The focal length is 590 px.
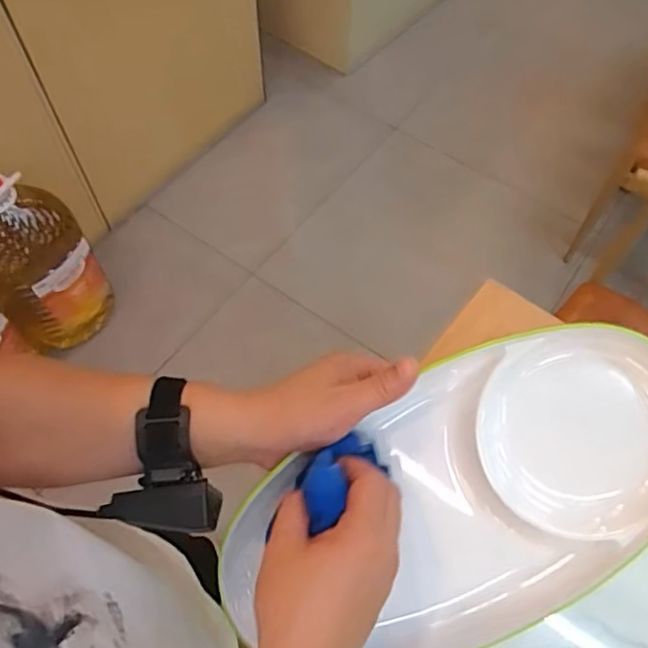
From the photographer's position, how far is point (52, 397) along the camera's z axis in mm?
400

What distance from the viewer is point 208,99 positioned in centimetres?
169.8

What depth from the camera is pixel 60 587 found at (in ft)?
1.154

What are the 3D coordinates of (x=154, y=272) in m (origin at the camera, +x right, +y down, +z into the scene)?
(-0.535, -0.166, 1.899)

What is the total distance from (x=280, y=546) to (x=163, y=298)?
5.311ft

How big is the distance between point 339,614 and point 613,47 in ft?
7.438

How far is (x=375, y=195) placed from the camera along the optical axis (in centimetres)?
182.1

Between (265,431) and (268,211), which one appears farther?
(268,211)

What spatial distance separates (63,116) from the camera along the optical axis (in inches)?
66.20

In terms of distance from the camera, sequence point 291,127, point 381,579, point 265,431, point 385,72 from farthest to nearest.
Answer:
1. point 385,72
2. point 291,127
3. point 265,431
4. point 381,579

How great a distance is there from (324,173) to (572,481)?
5.074ft

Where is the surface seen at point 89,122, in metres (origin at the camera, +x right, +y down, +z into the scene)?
(-0.669, -0.578, 1.702)

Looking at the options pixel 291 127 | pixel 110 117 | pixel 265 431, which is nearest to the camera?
pixel 265 431

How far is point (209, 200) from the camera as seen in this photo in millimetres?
1823

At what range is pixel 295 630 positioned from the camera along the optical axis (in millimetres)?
354

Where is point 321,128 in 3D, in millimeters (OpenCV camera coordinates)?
(-7, -641, 1911)

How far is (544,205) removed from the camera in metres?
2.032

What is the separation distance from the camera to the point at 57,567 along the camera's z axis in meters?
0.356

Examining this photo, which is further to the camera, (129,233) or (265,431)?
(129,233)

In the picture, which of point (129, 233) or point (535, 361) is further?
point (129, 233)

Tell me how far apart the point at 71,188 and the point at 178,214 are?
326 millimetres

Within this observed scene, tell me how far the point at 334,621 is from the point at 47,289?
125.5 centimetres

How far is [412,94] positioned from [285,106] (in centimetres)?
47.2
